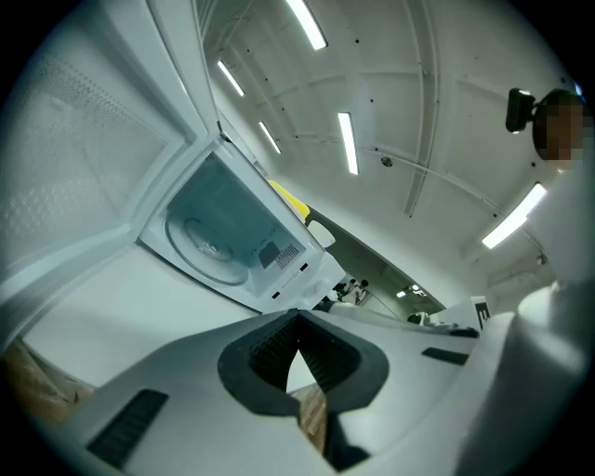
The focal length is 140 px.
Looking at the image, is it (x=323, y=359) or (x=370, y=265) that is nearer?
(x=323, y=359)

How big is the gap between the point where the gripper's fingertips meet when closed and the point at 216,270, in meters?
0.241

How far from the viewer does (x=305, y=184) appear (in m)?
4.148

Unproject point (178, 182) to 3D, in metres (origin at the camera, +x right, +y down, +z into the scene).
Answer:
(-0.189, -0.090, 0.172)

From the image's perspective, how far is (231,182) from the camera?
42.4 centimetres

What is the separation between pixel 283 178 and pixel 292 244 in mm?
4775

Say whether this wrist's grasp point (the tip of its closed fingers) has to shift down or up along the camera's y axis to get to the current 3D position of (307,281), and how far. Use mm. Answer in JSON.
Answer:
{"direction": "down", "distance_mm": 48}

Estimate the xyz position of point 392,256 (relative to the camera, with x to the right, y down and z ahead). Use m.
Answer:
(2.212, 0.396, 2.930)

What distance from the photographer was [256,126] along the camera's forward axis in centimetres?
376.8

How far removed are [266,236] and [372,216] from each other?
3437mm

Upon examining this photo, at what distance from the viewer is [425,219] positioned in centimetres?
259.9

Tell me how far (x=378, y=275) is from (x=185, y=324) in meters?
5.153

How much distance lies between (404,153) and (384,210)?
1490mm

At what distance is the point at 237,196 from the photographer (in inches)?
17.74

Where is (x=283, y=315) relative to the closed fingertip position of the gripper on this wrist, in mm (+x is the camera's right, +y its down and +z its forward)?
(-19, 2, -16)

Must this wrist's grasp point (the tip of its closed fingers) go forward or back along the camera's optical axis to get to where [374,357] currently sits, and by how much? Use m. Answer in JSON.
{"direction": "back", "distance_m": 0.063}

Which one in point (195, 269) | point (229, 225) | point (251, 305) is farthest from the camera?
point (229, 225)

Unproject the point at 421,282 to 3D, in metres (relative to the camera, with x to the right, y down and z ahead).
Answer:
(2.868, 1.002, 2.581)

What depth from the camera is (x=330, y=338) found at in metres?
0.068

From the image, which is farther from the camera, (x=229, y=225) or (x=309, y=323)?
(x=229, y=225)

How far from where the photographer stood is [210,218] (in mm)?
435

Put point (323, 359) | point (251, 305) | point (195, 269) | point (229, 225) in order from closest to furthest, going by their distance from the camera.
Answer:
1. point (323, 359)
2. point (195, 269)
3. point (251, 305)
4. point (229, 225)

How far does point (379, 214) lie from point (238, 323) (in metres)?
3.847

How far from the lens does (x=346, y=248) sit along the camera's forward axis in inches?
181.01

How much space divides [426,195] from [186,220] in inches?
141.04

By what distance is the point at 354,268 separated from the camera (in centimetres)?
441.8

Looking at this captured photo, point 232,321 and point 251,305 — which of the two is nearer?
point 232,321
